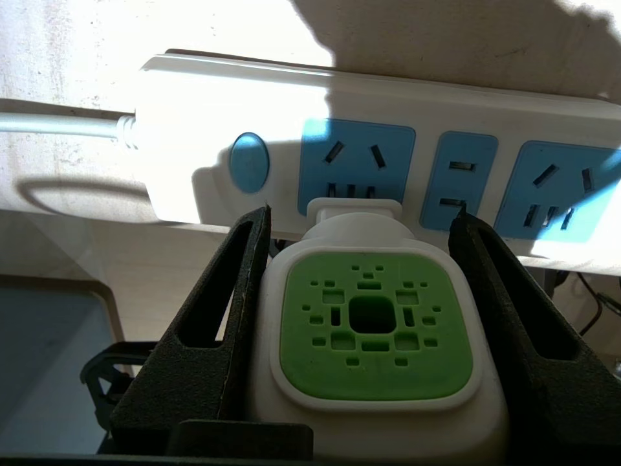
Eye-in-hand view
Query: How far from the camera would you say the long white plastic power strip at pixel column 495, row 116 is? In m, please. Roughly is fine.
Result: around 0.14 m
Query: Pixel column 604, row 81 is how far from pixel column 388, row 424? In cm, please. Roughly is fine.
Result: around 15 cm
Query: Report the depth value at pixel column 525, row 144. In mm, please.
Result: around 143 mm
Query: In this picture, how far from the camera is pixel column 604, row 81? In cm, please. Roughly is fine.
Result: around 15 cm
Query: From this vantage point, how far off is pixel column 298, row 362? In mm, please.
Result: around 77 mm
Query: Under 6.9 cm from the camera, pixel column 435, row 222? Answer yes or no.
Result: no
